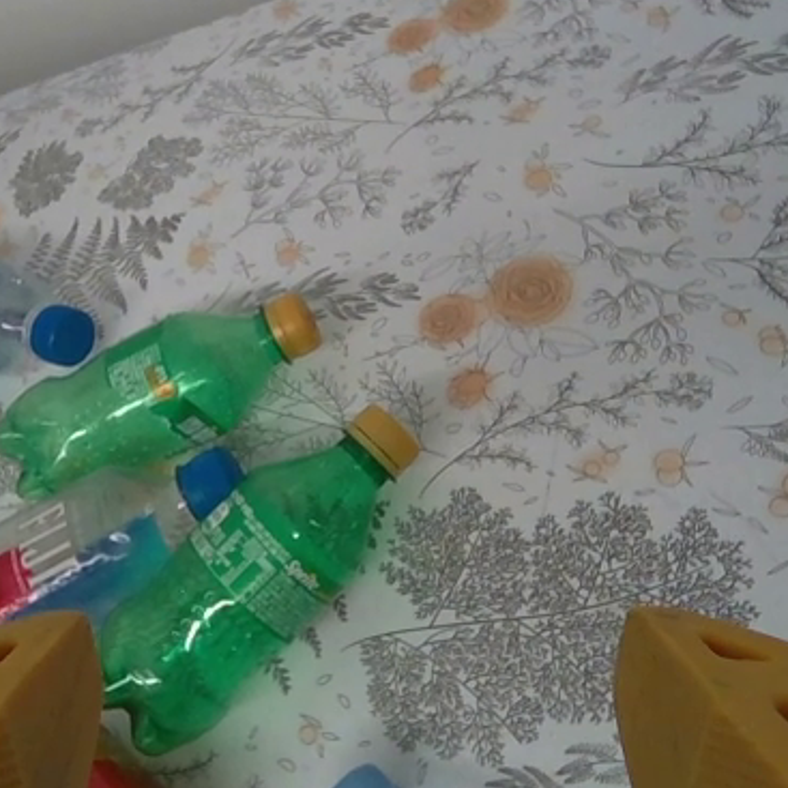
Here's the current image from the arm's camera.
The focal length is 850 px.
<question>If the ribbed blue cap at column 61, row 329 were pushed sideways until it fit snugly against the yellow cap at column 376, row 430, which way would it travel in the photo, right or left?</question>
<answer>right</answer>
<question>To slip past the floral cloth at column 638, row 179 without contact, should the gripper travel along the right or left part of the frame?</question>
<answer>left</answer>
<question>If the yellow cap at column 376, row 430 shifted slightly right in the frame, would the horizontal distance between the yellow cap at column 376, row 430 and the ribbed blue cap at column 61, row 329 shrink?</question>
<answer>no</answer>
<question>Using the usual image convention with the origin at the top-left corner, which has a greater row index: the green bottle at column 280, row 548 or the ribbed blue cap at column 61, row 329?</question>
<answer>the green bottle</answer>
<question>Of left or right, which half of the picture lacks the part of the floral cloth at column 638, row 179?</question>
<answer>left</answer>
